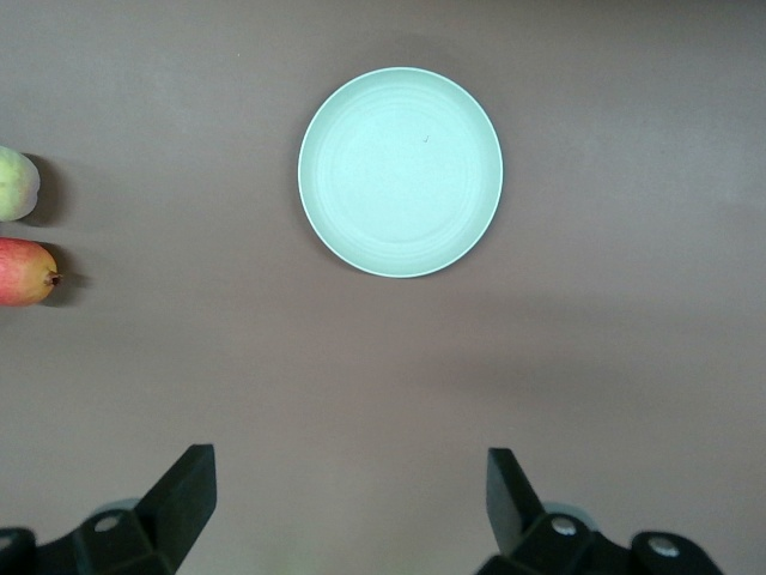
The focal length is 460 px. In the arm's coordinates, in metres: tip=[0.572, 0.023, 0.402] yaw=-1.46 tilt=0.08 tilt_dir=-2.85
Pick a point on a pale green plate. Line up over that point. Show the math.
Pale green plate: at (400, 164)
Where the gripper would land: (368, 274)
Error right in the image ≈ 0.038 m
Error up in the image ≈ 0.126 m
Image right, in the arm's axes = (cos(yaw), sin(yaw)) = (cos(-1.46), sin(-1.46)) = (0.111, -0.994)
Image up, in the arm's axes = (-sin(yaw), cos(yaw)) = (0.994, 0.111)
Move = error right × image right + error up × image up = 0.038 × (0.111, -0.994) + 0.126 × (0.994, 0.111) = (0.129, -0.024) m
New position = tip + move = (0.572, 0.023) + (0.129, -0.024) = (0.701, -0.001) m
Length of the move = √(0.129² + (-0.024)²) = 0.131 m
Already lined up (within 0.02 m)? 0.131 ≥ 0.02, so no
